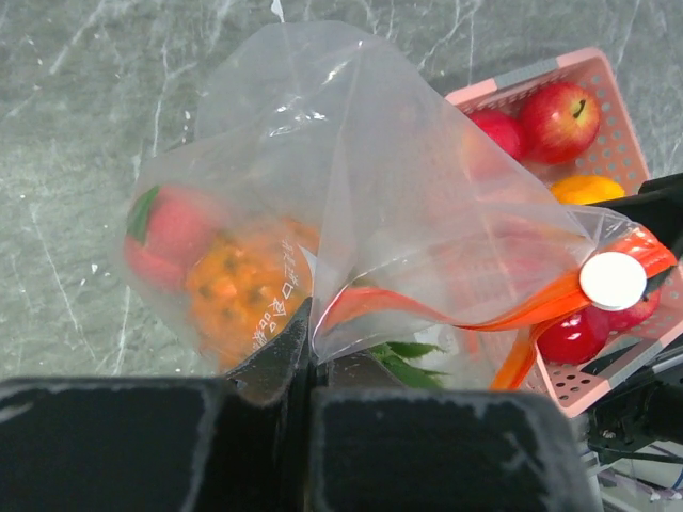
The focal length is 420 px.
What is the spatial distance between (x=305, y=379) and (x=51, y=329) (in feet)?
1.006

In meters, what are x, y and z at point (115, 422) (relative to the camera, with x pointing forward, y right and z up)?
(0.032, -0.018, -0.013)

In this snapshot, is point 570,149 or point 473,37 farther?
point 473,37

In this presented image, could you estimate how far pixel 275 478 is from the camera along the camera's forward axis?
0.060 meters

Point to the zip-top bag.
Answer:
(406, 192)

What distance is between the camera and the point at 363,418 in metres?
0.033

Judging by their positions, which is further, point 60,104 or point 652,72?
point 652,72

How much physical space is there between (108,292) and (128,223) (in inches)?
2.19

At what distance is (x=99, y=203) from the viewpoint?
1.057ft

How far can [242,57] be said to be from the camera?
357 millimetres

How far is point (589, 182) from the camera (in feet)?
1.298

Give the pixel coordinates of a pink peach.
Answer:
[171,240]

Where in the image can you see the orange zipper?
(427, 309)

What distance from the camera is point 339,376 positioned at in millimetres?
81

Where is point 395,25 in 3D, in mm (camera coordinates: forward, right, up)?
(422, 56, 238)

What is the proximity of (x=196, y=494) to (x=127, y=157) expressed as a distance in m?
0.352

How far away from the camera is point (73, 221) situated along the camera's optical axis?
1.034ft

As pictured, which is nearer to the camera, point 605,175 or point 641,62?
point 605,175

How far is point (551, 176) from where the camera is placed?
47.1 centimetres

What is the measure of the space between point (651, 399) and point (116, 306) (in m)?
0.569
